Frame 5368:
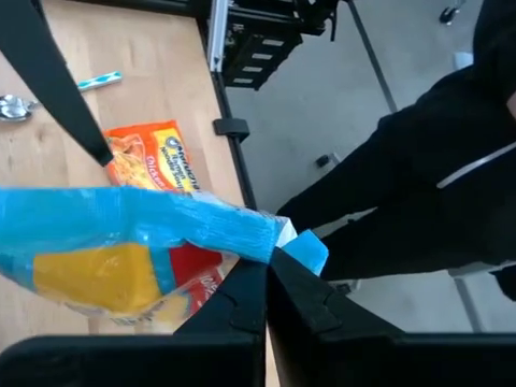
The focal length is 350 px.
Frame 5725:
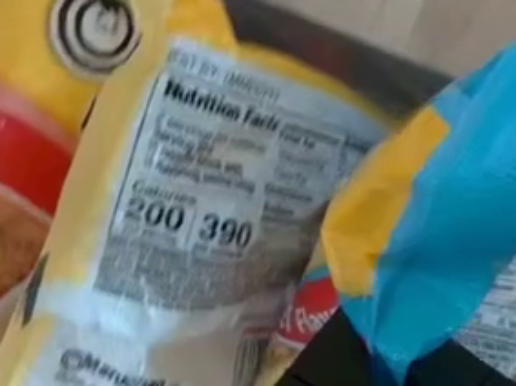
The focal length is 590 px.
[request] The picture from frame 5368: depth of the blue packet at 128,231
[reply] approx. 9.0cm
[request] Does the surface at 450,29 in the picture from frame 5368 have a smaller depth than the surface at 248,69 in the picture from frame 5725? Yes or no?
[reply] no
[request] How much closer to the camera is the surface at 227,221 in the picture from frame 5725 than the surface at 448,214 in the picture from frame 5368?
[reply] 56.7cm
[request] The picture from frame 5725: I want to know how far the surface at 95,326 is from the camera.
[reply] approx. 12.7cm
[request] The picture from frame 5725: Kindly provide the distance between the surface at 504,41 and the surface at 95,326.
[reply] approx. 17.4cm
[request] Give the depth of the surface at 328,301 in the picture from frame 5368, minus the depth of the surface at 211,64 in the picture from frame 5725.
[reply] -4.8cm
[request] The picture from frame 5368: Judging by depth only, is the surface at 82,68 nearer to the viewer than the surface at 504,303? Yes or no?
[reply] yes
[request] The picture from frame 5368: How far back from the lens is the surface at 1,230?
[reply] approx. 8.3cm
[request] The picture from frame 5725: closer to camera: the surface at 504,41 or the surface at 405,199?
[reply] the surface at 405,199
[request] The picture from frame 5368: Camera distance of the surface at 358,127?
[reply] approx. 200.9cm
